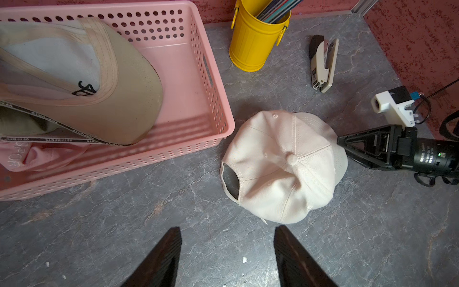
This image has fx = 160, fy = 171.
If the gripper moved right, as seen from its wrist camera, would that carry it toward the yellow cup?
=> Yes.
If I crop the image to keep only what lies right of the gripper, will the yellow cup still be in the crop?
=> Yes.
